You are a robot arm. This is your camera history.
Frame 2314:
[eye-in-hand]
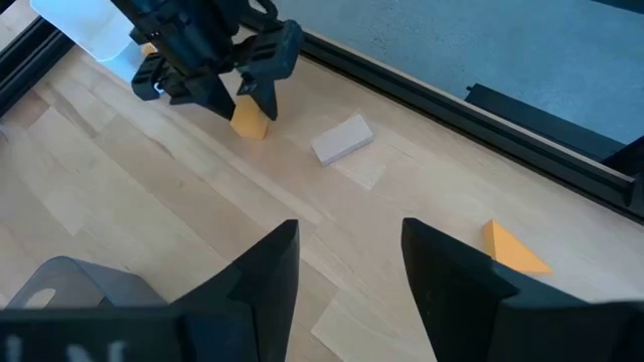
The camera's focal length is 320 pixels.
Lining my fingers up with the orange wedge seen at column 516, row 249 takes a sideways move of 157 millimeters to the right.
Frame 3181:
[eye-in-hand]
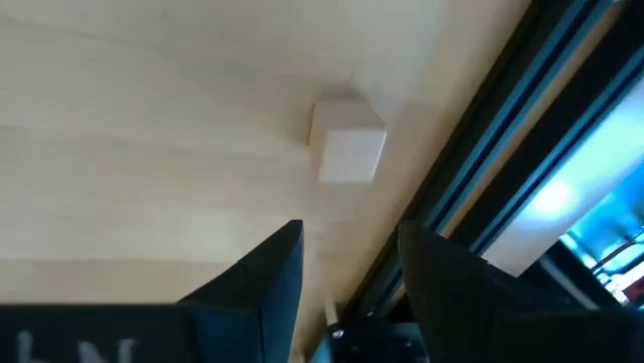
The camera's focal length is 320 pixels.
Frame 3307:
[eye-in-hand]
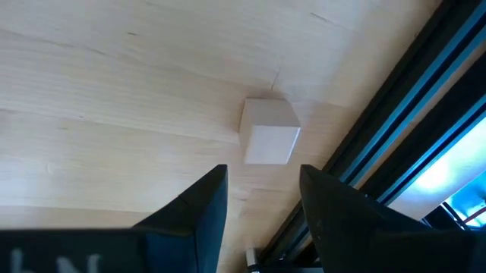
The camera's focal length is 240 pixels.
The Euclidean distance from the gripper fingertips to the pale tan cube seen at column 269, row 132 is 37 millimeters.
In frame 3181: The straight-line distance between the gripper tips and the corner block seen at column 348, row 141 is 52 millimeters.
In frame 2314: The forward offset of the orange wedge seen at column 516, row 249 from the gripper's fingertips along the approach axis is 143 millimeters.
